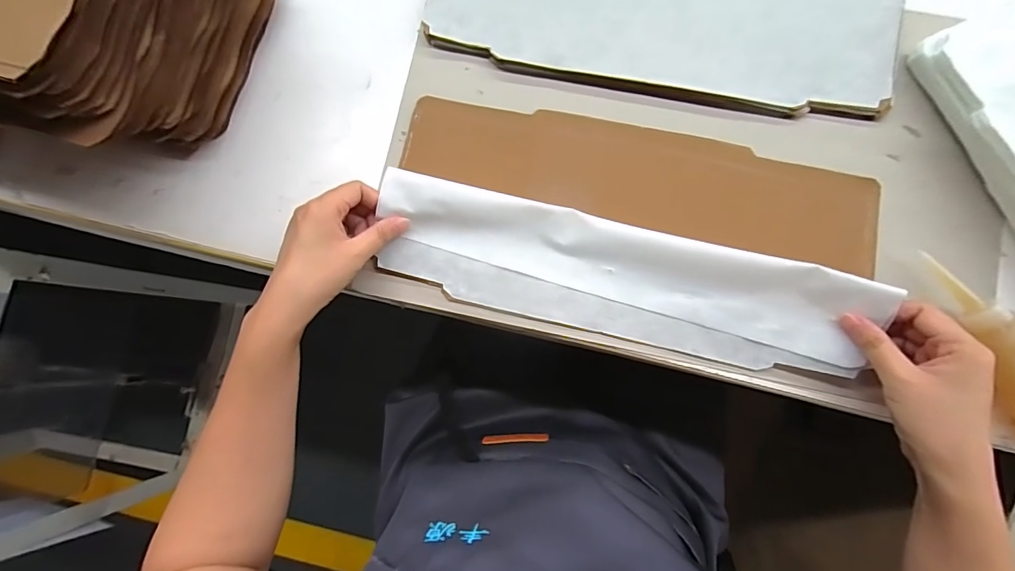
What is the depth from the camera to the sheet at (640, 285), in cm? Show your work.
Edges: (376, 209), (885, 326)
Real size across the line of sight ≈ 44.5 cm
Size in the image = √((885 - 376)² + (326 - 209)²) = 522 px
Focal length ≈ 440 px
Distance from the camera = focal length · real size / size in the image = 440 · 44.5 / 522 = 37.5 cm
